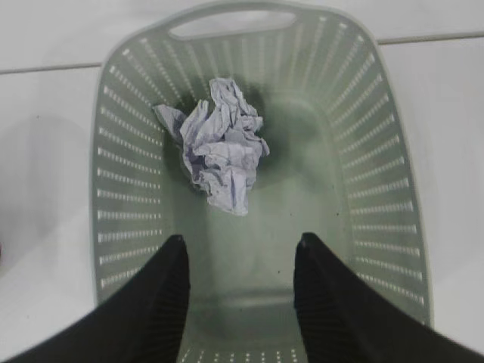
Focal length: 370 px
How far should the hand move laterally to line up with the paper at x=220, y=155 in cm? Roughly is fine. left by 1
